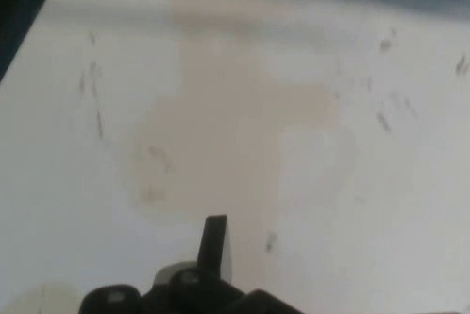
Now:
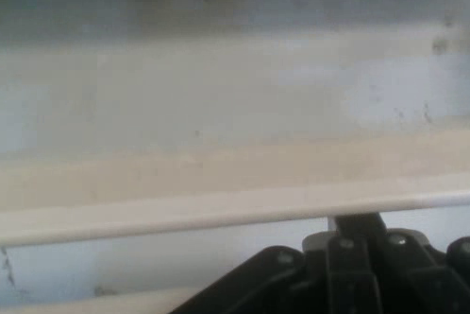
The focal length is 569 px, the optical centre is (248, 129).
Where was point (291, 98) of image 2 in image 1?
[287, 59]
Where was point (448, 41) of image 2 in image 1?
[394, 41]
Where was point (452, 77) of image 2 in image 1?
[392, 62]
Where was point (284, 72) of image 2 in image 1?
[286, 43]
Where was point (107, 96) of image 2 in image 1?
[173, 41]
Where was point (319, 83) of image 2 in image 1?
[306, 53]
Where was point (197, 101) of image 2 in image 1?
[228, 52]
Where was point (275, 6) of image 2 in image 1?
[287, 3]
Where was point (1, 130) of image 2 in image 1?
[107, 50]
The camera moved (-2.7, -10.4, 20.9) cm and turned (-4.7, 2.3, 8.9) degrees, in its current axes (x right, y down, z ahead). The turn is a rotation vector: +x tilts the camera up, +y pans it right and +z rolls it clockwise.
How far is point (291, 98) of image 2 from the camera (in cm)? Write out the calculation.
Match in image 1: (287, 59)
Lens distortion: small
Without the rotation = (287, 59) rotated by (4.7, -2.3, -8.9) degrees = (249, 8)
Shift in y = 8 - 98 = -90 px
Pixels from centre = 8 - 129 = -121 px
Depth = (focal length * move down - pixels from centre * move ahead) / shift = (569 * (-10.4) - (-121) * 20.9) / (-90) = (-5917.6 - (-2528.9)) / (-90) = -3388.7 / (-90) = 37.7 cm
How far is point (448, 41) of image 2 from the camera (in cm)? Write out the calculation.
Match in image 1: (394, 41)
Lens distortion: small
Without the rotation = (394, 41) rotated by (4.7, -2.3, -8.9) degrees = (353, -26)
Shift in x = 353 - 448 = -95 px
Pixels from centre = 353 - 248 = 105 px
Depth = (focal length * move right - pixels from centre * move ahead) / shift = (569 * (-2.7) - 105 * 20.9) / (-95) = (-1536.3 - 2194.5) / (-95) = -3730.8 / (-95) = 39.3 cm
